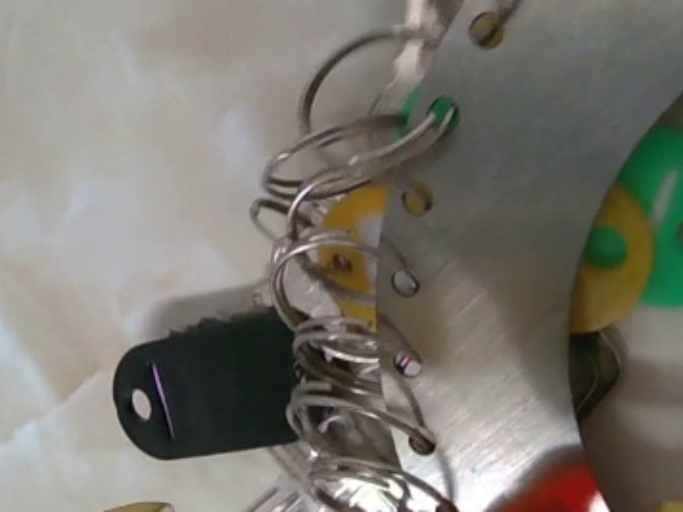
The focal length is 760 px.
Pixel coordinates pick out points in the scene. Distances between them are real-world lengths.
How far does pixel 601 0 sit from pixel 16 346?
14.9cm

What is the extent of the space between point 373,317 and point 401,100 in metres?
0.03

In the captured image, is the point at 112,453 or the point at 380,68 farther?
the point at 112,453

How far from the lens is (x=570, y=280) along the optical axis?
0.306 feet

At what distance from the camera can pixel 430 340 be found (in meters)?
0.10

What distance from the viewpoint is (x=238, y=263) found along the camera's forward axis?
0.14 meters

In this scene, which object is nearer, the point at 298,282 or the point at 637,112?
the point at 637,112

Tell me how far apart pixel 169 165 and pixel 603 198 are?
0.08 metres

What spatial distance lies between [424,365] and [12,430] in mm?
124

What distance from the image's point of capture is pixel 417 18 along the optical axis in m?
0.11

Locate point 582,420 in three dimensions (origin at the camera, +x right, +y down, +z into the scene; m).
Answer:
(0.034, 0.023, 0.102)

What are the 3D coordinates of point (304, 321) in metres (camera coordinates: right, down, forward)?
(-0.006, 0.010, 0.119)

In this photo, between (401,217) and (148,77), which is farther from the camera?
(148,77)

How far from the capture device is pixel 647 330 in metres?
0.10

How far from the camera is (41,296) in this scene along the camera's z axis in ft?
0.56

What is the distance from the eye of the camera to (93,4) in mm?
144

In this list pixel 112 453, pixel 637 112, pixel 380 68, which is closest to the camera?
pixel 637 112

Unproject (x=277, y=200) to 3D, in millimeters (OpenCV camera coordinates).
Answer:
(-10, -9, 127)

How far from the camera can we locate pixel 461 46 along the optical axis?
95 millimetres

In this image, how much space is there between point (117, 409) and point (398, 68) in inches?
3.34

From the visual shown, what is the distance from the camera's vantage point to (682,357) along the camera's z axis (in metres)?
0.09

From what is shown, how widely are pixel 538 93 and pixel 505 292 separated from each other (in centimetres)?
2.6

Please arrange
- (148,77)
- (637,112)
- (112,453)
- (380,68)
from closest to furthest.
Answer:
(637,112) → (380,68) → (148,77) → (112,453)
